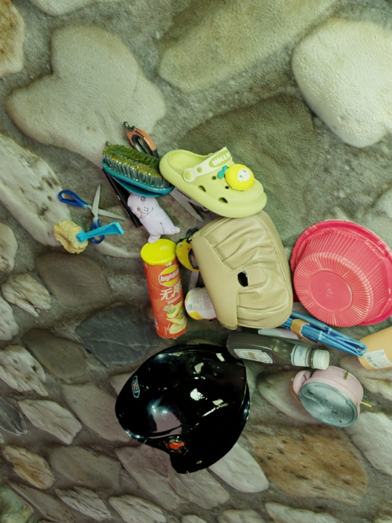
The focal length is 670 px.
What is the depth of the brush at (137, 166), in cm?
115.0
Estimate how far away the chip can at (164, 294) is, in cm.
132.9
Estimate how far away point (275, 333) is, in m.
1.261
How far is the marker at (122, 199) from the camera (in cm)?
126.1
